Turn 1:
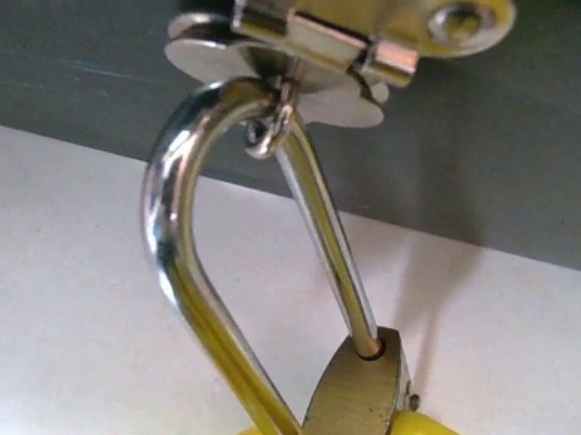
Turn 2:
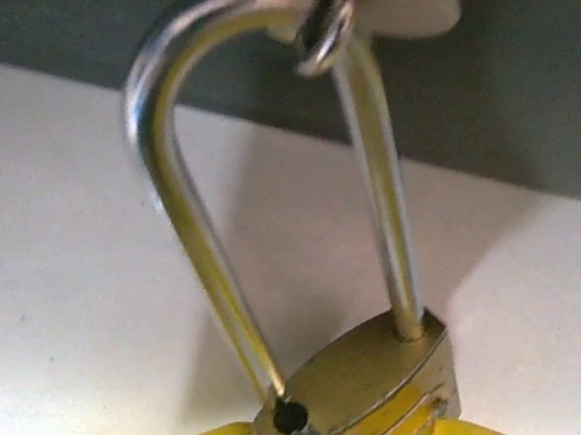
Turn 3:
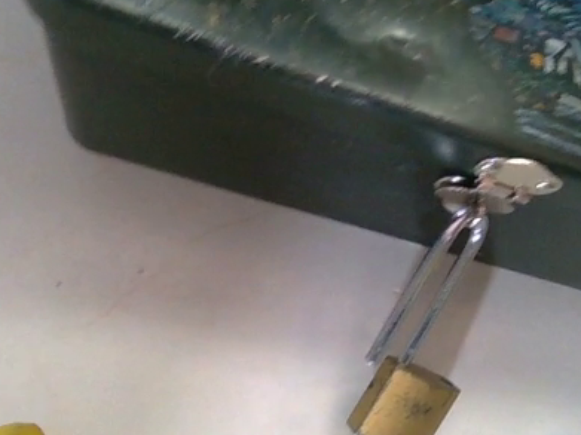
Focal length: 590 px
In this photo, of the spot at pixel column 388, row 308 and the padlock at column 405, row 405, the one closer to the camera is the padlock at column 405, row 405.
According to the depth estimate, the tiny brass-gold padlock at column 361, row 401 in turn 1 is 9.7 cm from the camera.
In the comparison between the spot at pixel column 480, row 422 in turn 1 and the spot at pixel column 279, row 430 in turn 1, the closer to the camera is the spot at pixel column 279, row 430 in turn 1.
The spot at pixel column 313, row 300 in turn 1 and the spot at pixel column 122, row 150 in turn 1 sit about 4.6 cm from each other.
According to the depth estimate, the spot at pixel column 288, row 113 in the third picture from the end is 6.8 cm from the camera.
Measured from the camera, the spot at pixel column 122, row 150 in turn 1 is 10.9 cm away.
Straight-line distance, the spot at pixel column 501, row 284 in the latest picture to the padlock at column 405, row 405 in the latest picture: 7.2 cm.
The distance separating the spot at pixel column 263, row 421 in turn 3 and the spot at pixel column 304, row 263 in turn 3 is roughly 5.4 cm.
